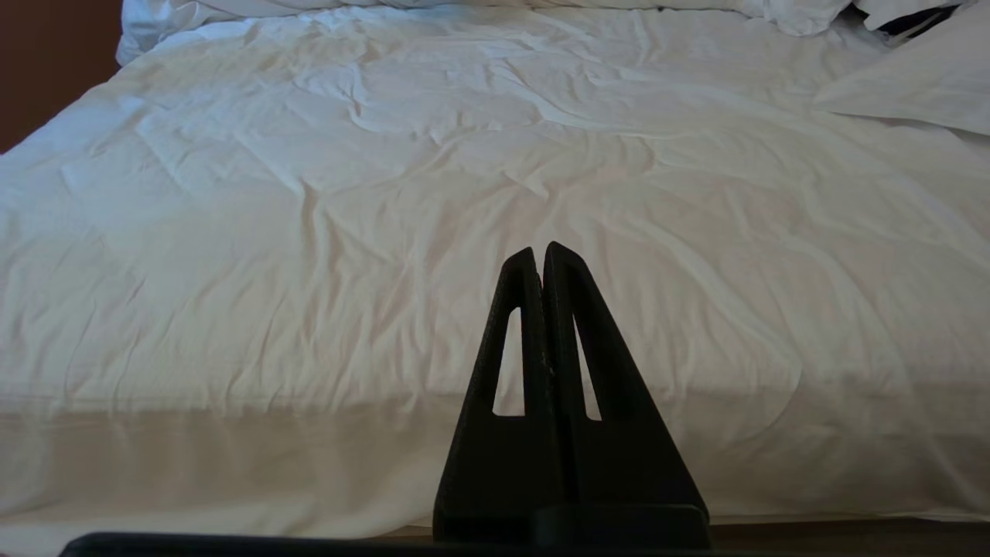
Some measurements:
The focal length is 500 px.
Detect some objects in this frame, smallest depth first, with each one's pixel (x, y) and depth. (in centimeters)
white comforter: [247, 276], 52.1 cm
white pillow: [941, 76], 65.1 cm

